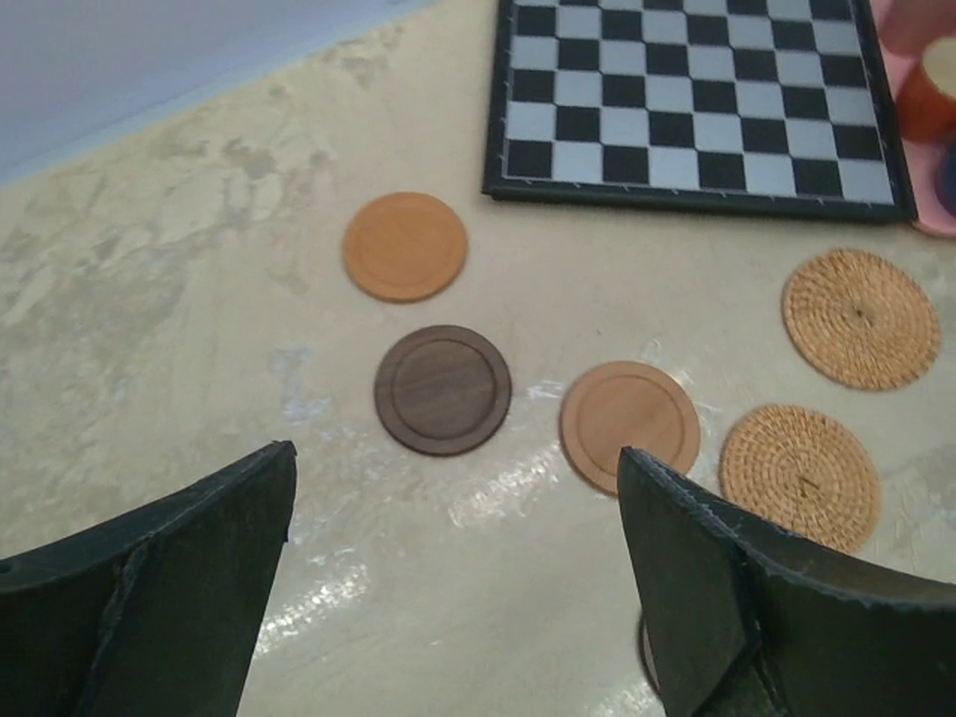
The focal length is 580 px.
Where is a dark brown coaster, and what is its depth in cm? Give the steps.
Location: (442, 381)
Opposite edges: (375, 390), (511, 390)
Span in the image = 511 - 375 = 136 px
Physical span ≈ 8.9 cm
Distance = focal length × physical span / span in the image = 580 × 8.9 / 136 = 38.0 cm
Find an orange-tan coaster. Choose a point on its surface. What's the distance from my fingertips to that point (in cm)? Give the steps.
Where the fingertips would meet: at (455, 459), depth ≈ 14.8 cm
Orange-tan coaster: at (407, 239), depth ≈ 42.4 cm
Ahead = object depth - fingertip depth = 42.4 - 14.8 = 27.6 cm
Right of the fingertips ≈ -5.0 cm
Down from the fingertips ≈ -11.4 cm
Straight-line distance = √(ahead² + right² + down²) = √(27.6² + (-5.0)² + (-11.4)²) = 30.3 cm
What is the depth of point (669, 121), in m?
0.443
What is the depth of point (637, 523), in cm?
12.9
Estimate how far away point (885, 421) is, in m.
0.384
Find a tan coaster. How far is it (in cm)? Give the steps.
Location: (858, 317)
Opposite edges: (803, 264), (916, 377)
Span in the image = √((916 - 803)² + (377 - 264)²) = 160 px
Physical span ≈ 10.6 cm
Distance = focal length × physical span / span in the image = 580 × 10.6 / 160 = 38.4 cm
